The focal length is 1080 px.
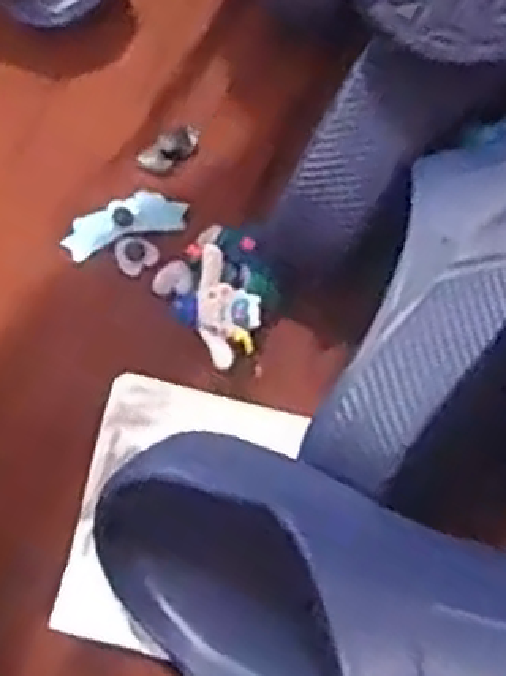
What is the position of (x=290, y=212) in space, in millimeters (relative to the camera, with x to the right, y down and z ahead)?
(17, -57, 496)

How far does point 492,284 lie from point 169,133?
20.4 centimetres

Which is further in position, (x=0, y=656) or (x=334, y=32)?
(x=334, y=32)

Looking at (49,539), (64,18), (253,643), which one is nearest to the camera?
(253,643)

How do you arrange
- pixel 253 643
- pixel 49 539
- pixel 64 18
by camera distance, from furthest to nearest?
pixel 64 18, pixel 49 539, pixel 253 643

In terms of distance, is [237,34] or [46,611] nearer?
[46,611]

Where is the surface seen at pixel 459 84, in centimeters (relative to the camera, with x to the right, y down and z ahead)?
(9.2, -11.3, 48.7)

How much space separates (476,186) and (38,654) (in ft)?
0.905

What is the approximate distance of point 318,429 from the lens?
0.443 m

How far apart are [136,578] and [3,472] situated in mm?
91

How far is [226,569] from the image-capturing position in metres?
0.453

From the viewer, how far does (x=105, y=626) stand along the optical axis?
48.7cm

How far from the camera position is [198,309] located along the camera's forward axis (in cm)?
52.4

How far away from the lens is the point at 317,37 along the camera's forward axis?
574mm

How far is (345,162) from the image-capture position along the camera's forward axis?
19.18 inches

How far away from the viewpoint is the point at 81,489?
0.504 meters

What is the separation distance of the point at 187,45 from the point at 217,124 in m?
0.051

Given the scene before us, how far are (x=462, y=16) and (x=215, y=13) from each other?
7.15 inches

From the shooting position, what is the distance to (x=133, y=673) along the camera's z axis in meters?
0.484

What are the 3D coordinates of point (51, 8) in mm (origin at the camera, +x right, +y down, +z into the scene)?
(-107, -175, 555)

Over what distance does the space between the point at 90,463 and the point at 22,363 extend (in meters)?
0.063

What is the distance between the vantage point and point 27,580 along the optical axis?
1.614 feet

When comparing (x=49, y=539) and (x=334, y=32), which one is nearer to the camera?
(x=49, y=539)
